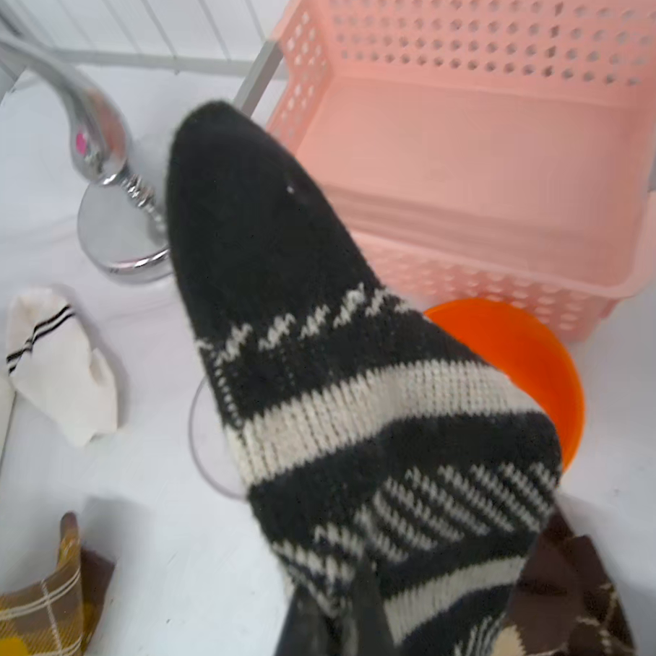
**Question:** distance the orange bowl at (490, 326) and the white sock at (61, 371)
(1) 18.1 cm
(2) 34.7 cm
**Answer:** (2) 34.7 cm

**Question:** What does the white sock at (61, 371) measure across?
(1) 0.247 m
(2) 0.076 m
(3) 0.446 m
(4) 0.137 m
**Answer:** (2) 0.076 m

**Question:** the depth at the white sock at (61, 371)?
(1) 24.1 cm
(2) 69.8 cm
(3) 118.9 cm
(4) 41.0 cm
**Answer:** (4) 41.0 cm

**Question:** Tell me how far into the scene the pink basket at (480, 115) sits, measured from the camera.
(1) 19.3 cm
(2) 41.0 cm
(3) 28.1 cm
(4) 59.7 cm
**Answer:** (2) 41.0 cm

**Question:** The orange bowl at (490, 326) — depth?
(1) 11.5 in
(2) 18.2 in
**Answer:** (1) 11.5 in

